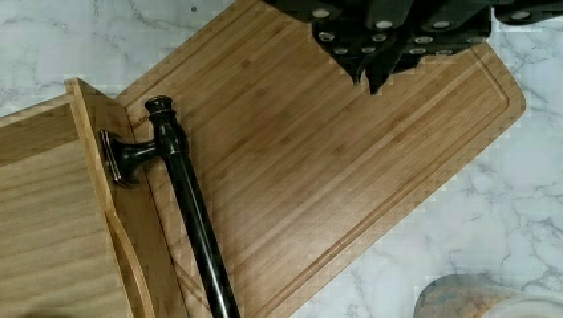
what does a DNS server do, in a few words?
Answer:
translates domain names to IP addresses
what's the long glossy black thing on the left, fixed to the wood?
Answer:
It's a dark metal bar handle on a wooden drawer.
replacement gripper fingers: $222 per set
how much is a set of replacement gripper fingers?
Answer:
A set costs $222.
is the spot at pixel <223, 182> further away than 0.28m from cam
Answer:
Yep
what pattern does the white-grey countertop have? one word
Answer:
Marbled
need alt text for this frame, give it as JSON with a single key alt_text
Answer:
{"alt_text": "Wrist camera view of a black gripper above a wooden board, with an open drawer at the left"}
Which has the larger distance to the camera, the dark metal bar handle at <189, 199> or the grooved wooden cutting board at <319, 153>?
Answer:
The grooved wooden cutting board
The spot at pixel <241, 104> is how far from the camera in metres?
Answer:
0.450m
